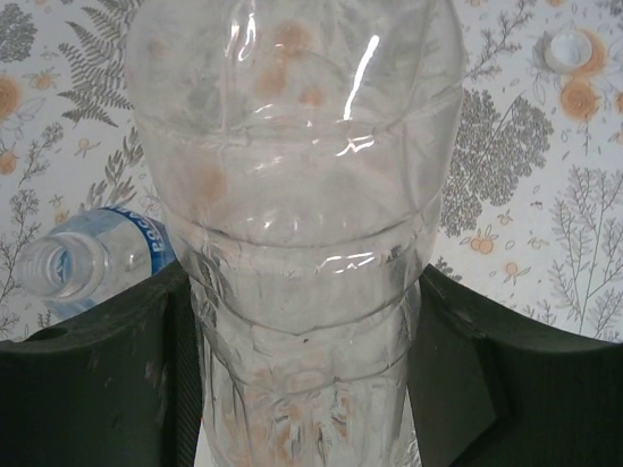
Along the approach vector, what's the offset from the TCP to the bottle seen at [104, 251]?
Close to 3.1 cm.
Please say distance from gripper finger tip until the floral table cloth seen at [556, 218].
I estimate 26.6 cm.
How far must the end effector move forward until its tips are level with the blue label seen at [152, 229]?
I'd say 5.6 cm.
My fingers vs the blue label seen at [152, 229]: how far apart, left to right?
My estimate is 8.1 cm to the left.
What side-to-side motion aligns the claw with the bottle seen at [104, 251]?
Looks like 9.4 cm to the left.
